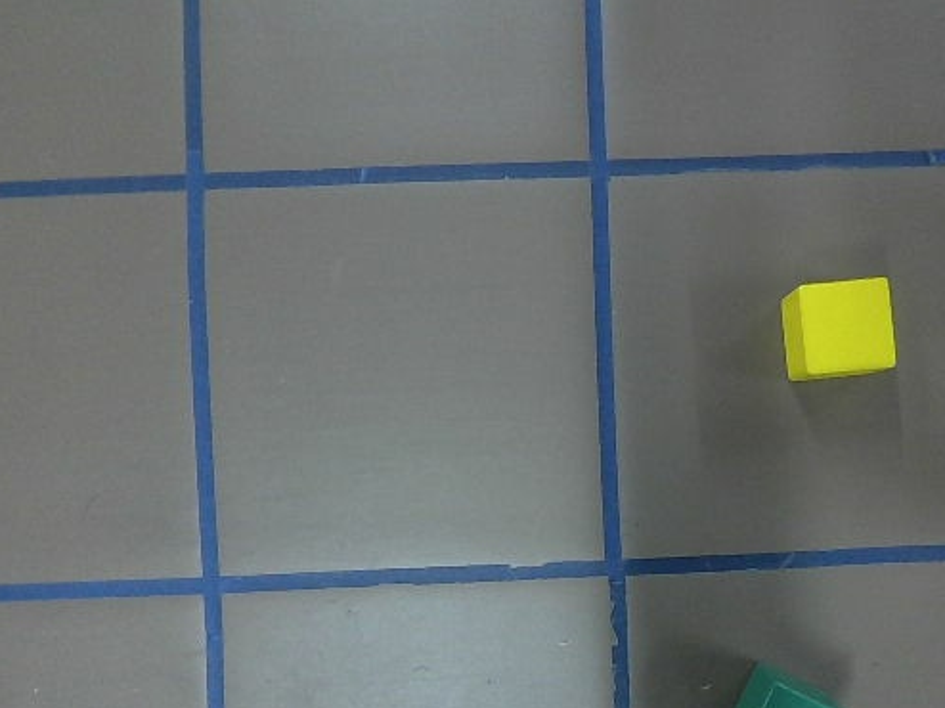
the yellow cube how wide
0.06 m.

Could you estimate how far the yellow cube is from the camera?
0.48 m.

